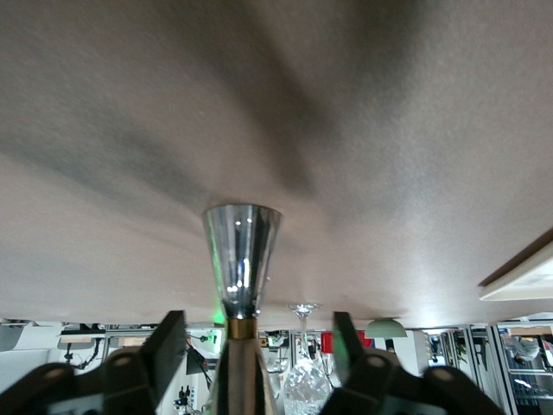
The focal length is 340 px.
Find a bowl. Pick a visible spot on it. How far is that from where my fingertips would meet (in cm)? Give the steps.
Where the fingertips would meet: pixel (258, 337), depth ≈ 16.4 cm
Bowl: pixel (385, 327), depth ≈ 103.7 cm
Forward = object depth − fingertip depth = 103.7 − 16.4 = 87.3 cm
Right of the fingertips ≈ 34.2 cm
Down from the fingertips ≈ 29.8 cm
Distance = √(forward² + right² + down²) = √(87.3² + 34.2² + 29.8²) = 98.4 cm
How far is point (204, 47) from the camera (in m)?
0.068
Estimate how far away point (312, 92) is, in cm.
8.1
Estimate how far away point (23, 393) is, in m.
0.095
